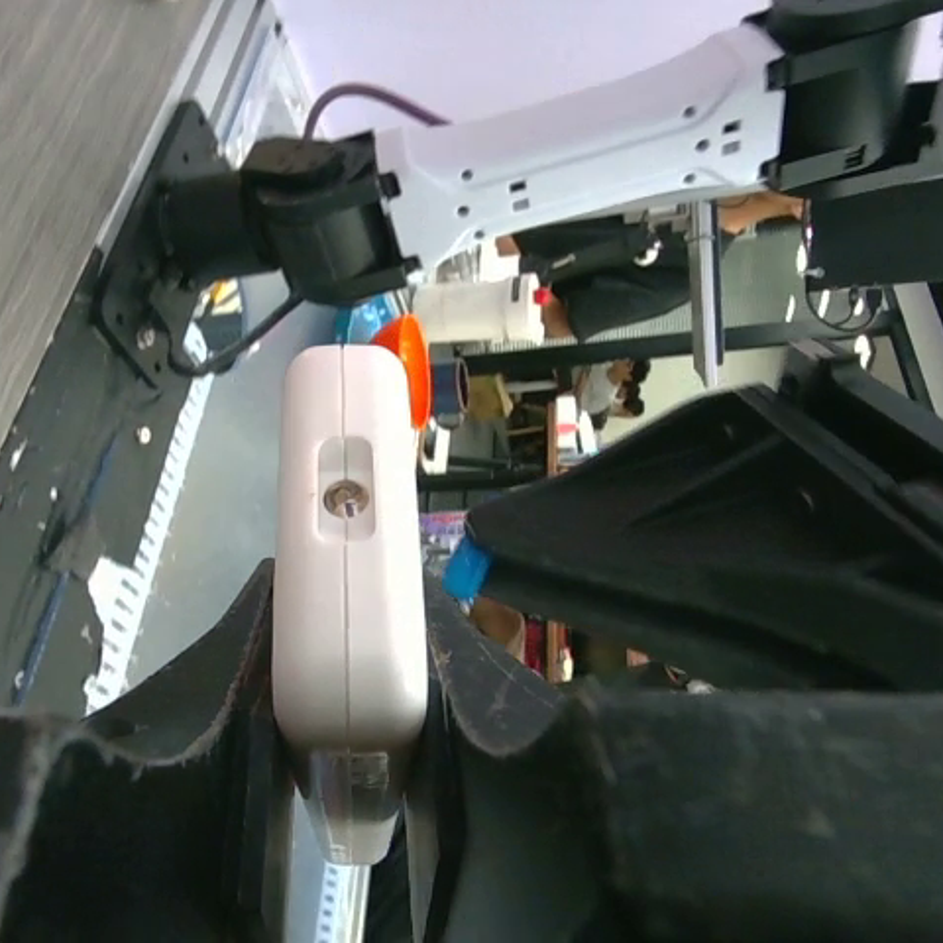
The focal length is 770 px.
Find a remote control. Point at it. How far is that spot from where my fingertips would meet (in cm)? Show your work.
Where the fingertips would meet: pixel (347, 570), depth ~ 14.9 cm
Remote control: pixel (334, 570), depth ~ 8.4 cm
Ahead = object depth - fingertip depth = 8.4 - 14.9 = -6.5 cm
Right of the fingertips ~ 0.0 cm
Down from the fingertips ~ -0.8 cm
Total distance = sqrt(ahead**2 + right**2 + down**2) = sqrt((-6.5)**2 + 0.0**2 + (-0.8)**2) = 6.5 cm
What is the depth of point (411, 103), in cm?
71.6
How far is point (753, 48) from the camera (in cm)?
35.6
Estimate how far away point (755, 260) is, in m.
4.102
